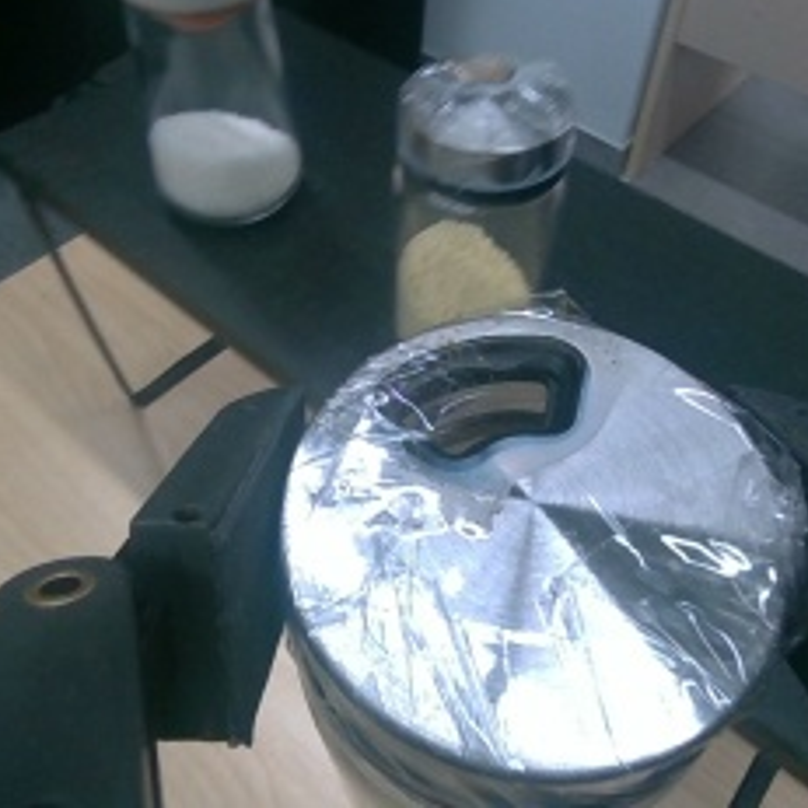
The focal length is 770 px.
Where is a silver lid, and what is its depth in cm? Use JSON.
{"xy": [547, 540], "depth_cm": 7.9}
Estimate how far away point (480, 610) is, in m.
0.07
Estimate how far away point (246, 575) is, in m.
0.08
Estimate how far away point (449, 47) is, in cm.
199.8
